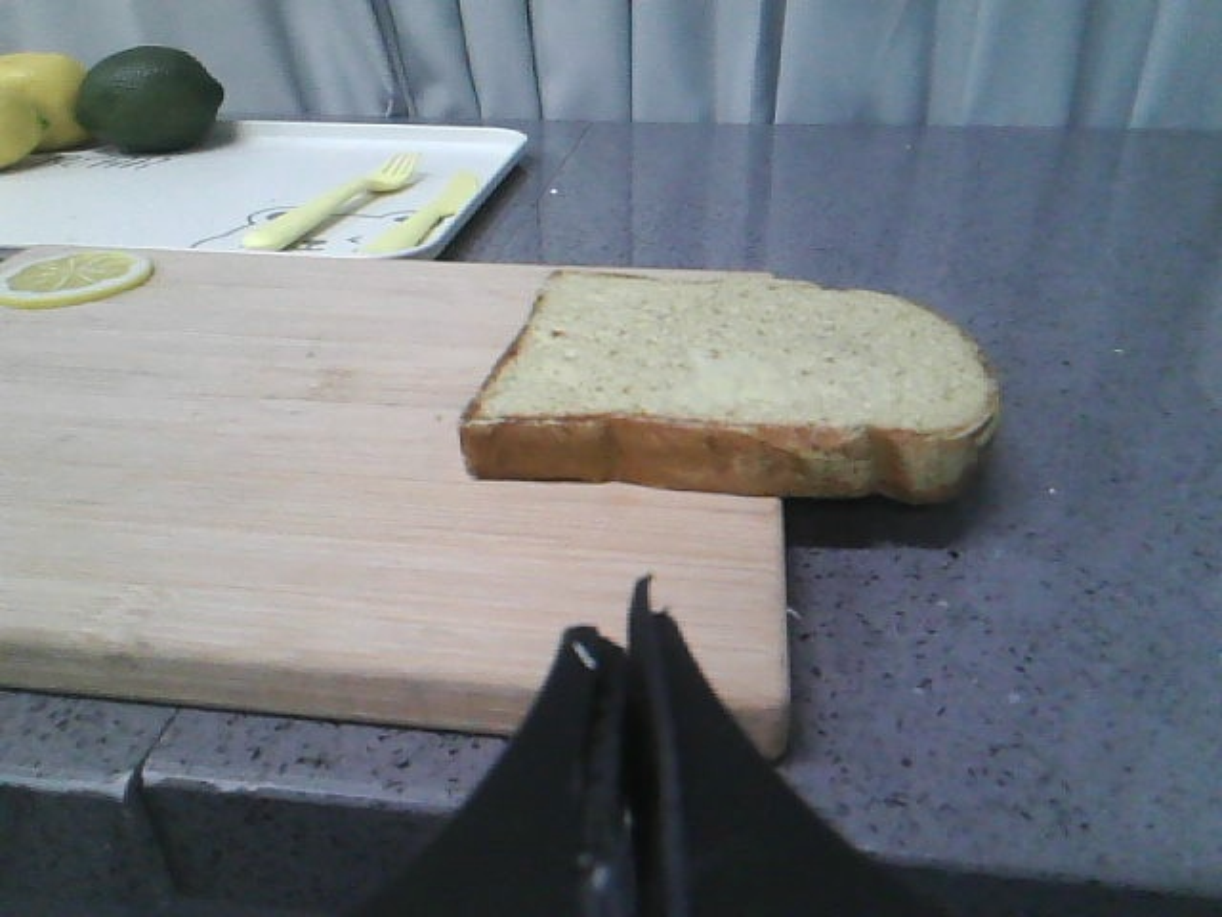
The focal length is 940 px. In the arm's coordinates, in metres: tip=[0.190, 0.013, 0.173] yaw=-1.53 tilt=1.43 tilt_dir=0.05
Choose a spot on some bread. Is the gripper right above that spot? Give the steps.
Bread: at (734, 381)
Going straight down, the gripper lands: below the picture
Gap right in the picture ≈ 0.030 m
Gap up in the picture ≈ 0.154 m
Picture right, in the arm's axes = (cos(yaw), sin(yaw)) = (cos(-1.53), sin(-1.53)) = (0.041, -0.999)
Picture up, in the arm's axes = (-sin(yaw), cos(yaw)) = (0.999, 0.041)
Move = gap right × picture right + gap up × picture up = 0.030 × (0.041, -0.999) + 0.154 × (0.999, 0.041) = (0.155, -0.024) m
Target = tip + move = (0.190, 0.013) + (0.155, -0.024) = (0.345, -0.011) m
Length of the move = √(0.155² + (-0.024)²) = 0.157 m
Lined up (within 0.02 m)? 0.157 ≥ 0.02, so no
